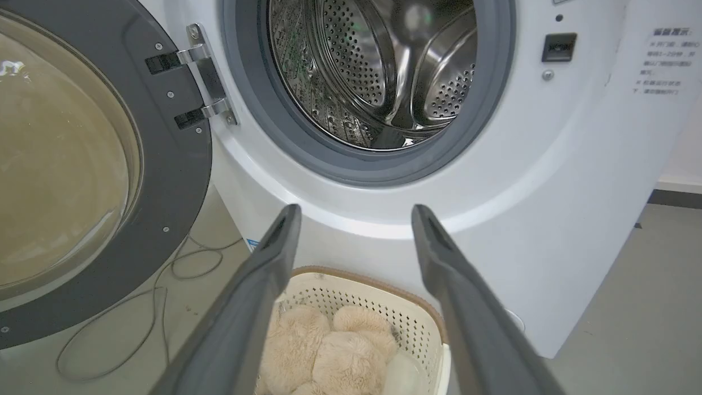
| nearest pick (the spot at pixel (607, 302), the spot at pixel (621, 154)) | spot at pixel (621, 154) |
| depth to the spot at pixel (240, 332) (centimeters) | 6.3 |
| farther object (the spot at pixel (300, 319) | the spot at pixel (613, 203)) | spot at pixel (300, 319) |
